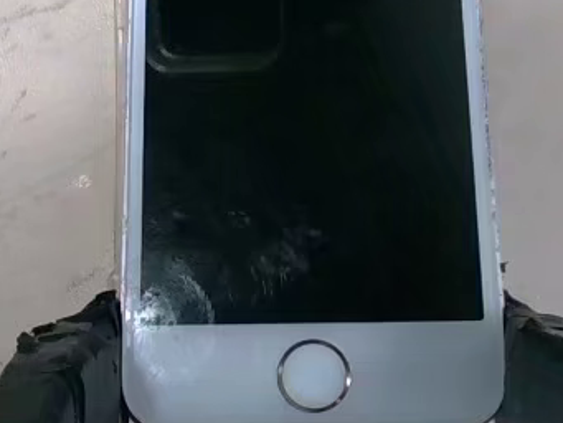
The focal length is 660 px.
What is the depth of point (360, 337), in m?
0.093
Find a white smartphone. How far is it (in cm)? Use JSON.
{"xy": [311, 265], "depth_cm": 9.5}
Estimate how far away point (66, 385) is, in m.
0.073
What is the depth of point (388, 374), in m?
0.092
